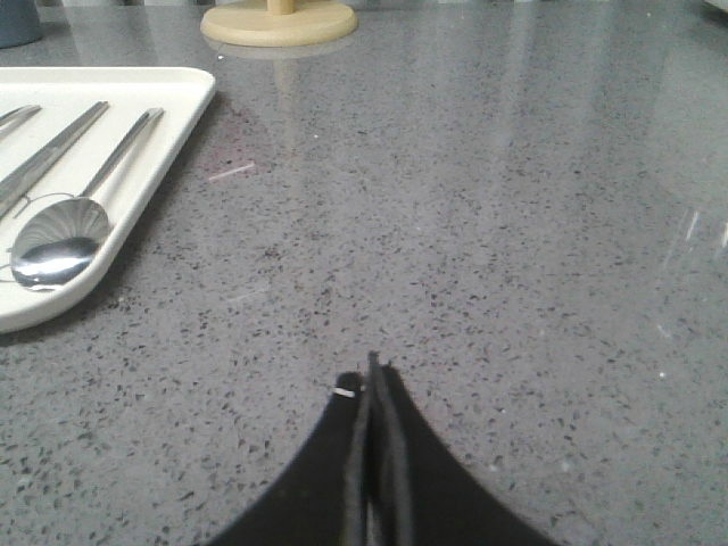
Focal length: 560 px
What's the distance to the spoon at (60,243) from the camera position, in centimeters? 22.6
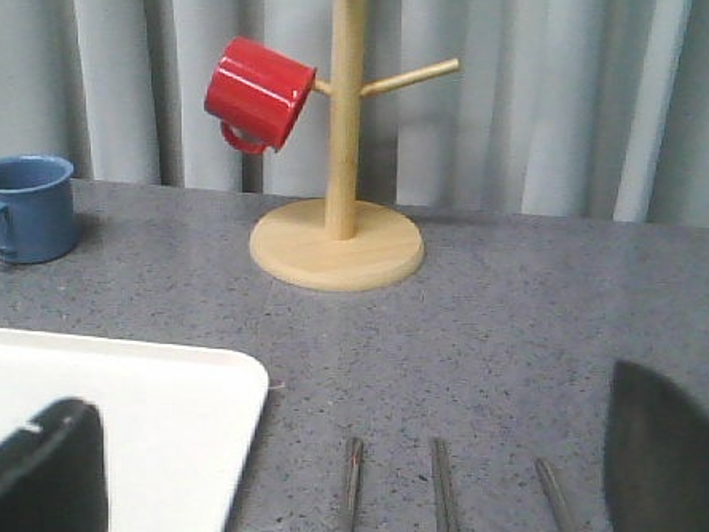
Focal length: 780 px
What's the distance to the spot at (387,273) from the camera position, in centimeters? 62.3
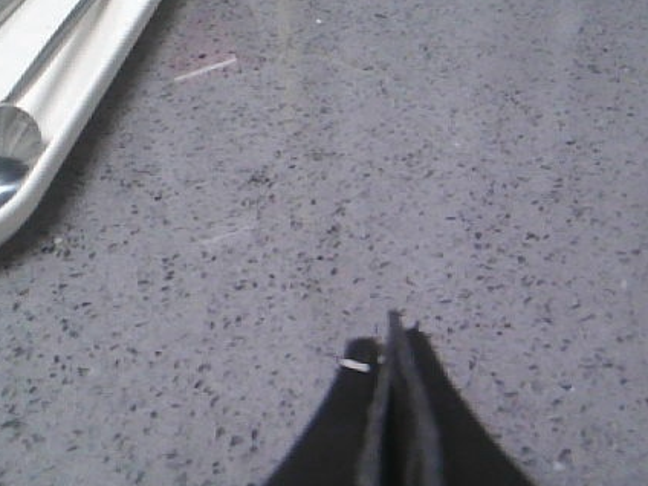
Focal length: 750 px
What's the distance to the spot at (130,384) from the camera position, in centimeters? 17.9
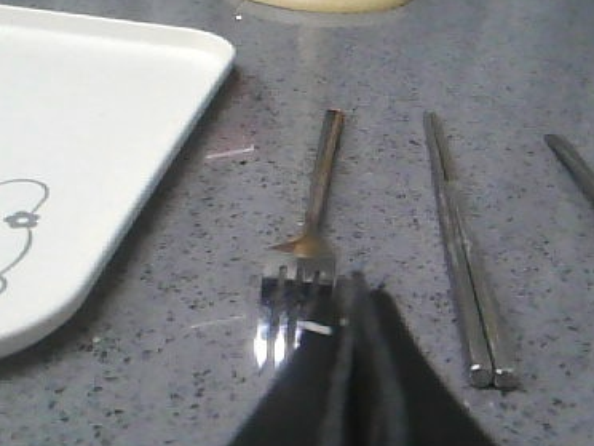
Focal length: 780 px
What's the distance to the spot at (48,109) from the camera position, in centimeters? 36.5
